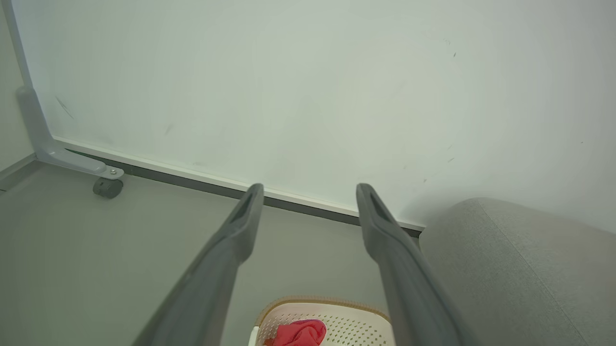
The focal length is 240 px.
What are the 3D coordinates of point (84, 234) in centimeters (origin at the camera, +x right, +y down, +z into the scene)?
(-52.5, 11.8, 52.2)

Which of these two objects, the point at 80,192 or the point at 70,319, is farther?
the point at 80,192

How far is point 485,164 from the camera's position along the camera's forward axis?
0.701 m

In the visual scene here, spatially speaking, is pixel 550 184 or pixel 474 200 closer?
pixel 474 200

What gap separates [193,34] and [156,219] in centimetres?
46.6

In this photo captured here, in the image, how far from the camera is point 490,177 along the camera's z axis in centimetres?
73.1

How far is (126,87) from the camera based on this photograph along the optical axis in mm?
544

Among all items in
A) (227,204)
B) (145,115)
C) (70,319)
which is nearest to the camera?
(70,319)

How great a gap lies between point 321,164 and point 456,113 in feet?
1.247

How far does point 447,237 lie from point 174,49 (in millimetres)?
805

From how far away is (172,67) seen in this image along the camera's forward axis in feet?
1.708

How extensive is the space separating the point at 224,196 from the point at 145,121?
29.9cm

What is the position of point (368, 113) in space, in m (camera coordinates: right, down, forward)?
(0.153, -0.181, 0.597)

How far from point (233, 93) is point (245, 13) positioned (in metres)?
0.171

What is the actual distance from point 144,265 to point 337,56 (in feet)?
2.114

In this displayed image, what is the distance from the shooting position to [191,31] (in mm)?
479

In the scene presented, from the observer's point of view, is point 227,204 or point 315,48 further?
point 227,204

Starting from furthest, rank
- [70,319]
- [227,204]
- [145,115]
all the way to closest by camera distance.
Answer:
1. [227,204]
2. [145,115]
3. [70,319]

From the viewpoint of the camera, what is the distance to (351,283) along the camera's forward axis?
2.159 feet

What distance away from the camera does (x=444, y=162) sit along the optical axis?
69.4 centimetres

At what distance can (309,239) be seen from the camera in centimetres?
73.7

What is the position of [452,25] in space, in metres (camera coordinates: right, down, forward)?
(0.306, -0.338, 0.482)

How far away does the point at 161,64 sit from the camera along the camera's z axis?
0.515m
